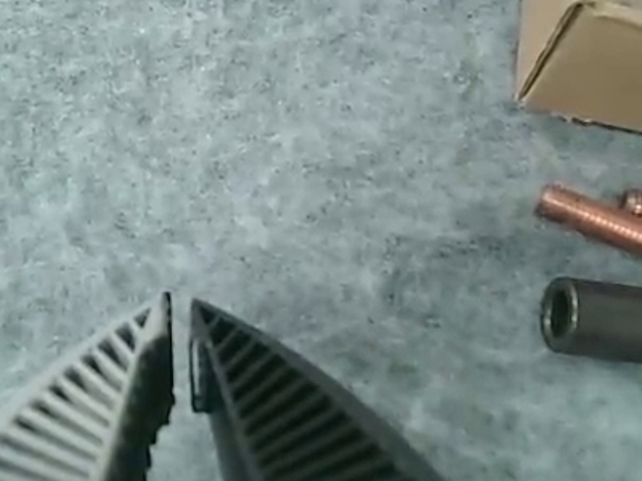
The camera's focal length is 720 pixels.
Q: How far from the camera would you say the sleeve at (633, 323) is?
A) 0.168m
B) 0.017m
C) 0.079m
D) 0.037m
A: A
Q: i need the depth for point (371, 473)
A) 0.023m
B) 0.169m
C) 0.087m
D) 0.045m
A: C
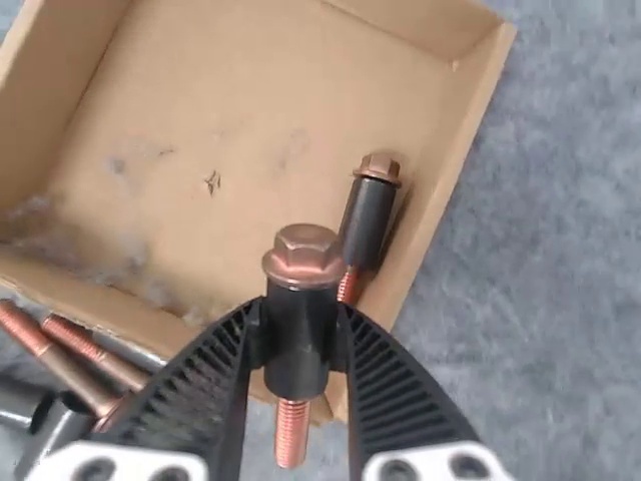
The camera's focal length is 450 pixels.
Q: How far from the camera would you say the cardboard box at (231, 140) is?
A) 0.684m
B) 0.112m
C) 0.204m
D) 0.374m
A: C
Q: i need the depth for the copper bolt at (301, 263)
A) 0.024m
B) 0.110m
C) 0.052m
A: B
